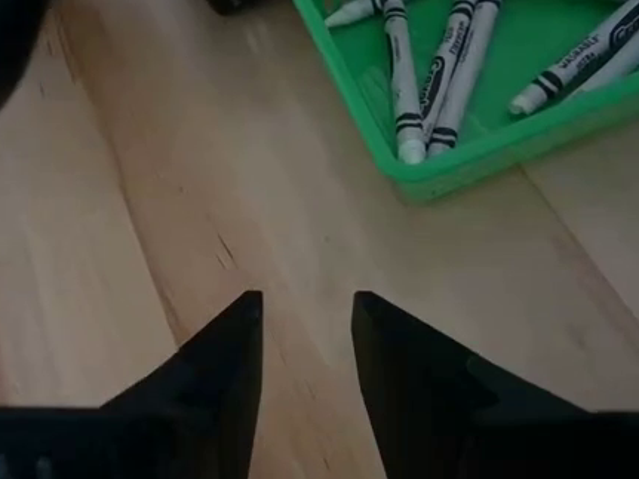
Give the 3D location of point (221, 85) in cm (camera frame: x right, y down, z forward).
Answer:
(-4.2, -6.6, 20.3)

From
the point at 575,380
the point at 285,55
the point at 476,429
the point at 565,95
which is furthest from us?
the point at 285,55

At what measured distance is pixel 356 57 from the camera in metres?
0.19

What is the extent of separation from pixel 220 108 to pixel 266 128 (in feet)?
0.08

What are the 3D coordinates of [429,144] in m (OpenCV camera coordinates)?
(0.038, -0.033, 0.172)

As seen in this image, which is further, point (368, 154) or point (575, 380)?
point (368, 154)

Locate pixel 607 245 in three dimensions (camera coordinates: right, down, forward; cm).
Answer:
(9.2, 0.2, 16.4)

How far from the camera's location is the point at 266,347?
16.8 cm

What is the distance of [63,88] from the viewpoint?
214mm

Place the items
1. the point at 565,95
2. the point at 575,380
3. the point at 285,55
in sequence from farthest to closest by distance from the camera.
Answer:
the point at 285,55 > the point at 565,95 > the point at 575,380

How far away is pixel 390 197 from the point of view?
0.585 feet

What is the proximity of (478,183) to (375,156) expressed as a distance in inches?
2.63

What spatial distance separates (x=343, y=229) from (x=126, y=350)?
92mm

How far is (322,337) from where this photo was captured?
167mm

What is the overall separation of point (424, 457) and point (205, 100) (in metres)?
0.17

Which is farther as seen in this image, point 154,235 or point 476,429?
point 154,235

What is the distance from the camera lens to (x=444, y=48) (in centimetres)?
18.2

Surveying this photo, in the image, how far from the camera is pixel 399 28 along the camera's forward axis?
0.18 meters

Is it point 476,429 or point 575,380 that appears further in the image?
point 575,380

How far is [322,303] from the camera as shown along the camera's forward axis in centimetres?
17.0

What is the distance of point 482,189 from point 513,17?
0.234ft

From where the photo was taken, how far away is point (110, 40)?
0.22 m

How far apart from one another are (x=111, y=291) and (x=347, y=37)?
13.9cm
